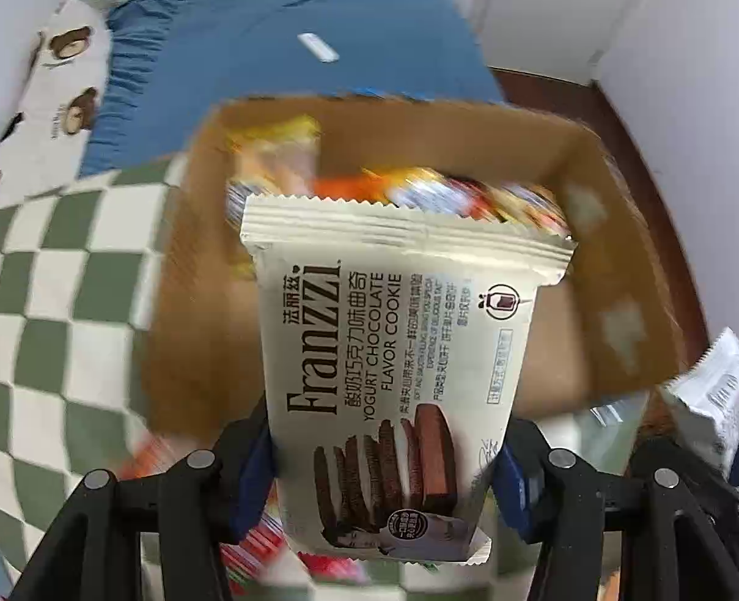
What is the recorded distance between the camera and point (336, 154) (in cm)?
31.2

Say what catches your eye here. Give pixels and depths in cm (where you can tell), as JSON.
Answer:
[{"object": "bear-print pillow", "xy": [52, 116]}, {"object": "blue sheet", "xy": [376, 45], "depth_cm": 91.9}, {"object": "cream Franzzi cookie pack", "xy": [400, 361], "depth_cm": 8.1}, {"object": "open cardboard box", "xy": [613, 251], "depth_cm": 26.6}]

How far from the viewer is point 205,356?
24.8 cm

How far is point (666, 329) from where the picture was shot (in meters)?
0.207

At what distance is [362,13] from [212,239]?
1131 millimetres

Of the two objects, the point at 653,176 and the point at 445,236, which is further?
the point at 653,176

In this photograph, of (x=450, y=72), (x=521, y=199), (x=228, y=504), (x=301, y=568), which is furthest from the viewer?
(x=450, y=72)

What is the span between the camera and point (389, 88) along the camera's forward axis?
2.845 feet

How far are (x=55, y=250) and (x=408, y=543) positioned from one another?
417 millimetres

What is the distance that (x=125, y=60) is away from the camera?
0.803 m

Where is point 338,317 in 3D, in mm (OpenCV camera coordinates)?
(-6, 3, 79)

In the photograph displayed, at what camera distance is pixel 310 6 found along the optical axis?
3.135ft

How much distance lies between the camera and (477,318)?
78 millimetres

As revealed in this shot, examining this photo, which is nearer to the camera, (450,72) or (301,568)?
(301,568)

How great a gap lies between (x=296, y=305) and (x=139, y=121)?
1004 mm

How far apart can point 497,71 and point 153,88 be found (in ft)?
5.387

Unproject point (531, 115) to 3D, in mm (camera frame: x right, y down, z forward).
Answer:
(138, -157, 273)

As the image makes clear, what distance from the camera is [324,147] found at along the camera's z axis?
302 millimetres
